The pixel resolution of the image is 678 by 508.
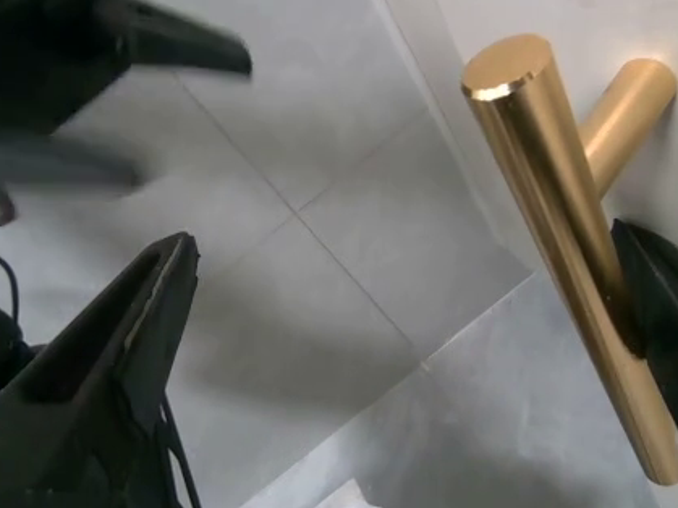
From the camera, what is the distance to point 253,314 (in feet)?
2.452

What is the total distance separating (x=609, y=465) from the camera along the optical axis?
2.179 feet

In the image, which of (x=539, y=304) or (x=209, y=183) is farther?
(x=539, y=304)

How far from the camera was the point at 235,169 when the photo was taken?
2.018 feet

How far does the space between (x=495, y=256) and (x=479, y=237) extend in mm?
53

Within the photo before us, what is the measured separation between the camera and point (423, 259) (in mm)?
764

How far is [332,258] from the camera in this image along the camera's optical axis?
724 millimetres

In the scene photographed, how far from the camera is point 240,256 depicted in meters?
0.686

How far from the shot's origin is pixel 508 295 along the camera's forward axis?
85.6 centimetres

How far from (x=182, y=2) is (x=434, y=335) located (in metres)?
0.607

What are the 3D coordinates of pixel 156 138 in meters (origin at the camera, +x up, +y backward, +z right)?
(0.124, -0.573, -0.195)

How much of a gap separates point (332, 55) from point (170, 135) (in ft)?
0.634

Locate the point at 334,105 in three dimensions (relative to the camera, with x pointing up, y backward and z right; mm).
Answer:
(168, -599, -5)

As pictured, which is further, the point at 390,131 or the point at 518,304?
the point at 518,304

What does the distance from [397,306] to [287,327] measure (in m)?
0.170

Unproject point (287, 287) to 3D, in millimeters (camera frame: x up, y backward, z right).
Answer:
(-46, -736, -70)

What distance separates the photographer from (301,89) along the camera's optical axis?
581 mm

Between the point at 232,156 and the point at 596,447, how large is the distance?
600 mm

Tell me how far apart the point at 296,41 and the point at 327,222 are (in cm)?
22.8

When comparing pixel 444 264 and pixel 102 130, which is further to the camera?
pixel 444 264

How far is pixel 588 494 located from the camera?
26.18 inches
